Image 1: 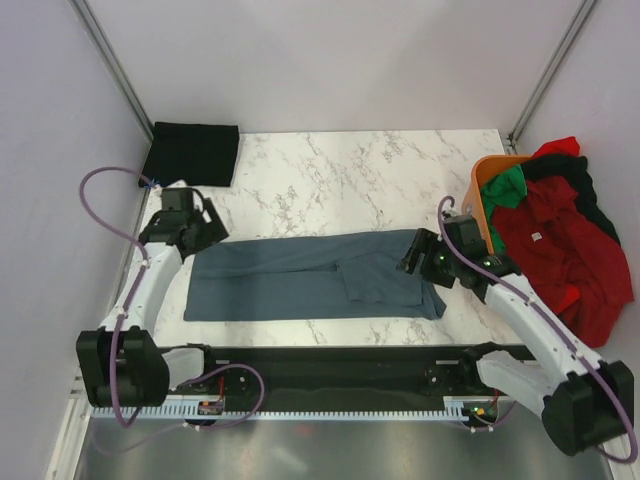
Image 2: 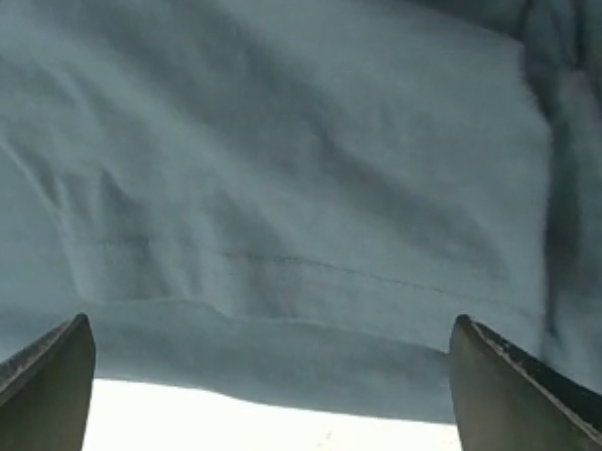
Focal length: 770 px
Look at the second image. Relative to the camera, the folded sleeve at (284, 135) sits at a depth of 25.2 cm.
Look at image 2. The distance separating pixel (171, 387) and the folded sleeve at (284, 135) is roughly 12.4 cm.
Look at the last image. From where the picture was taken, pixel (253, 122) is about 25.6 cm away.
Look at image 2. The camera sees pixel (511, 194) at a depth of 22.5 cm.
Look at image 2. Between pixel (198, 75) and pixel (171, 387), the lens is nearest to pixel (198, 75).
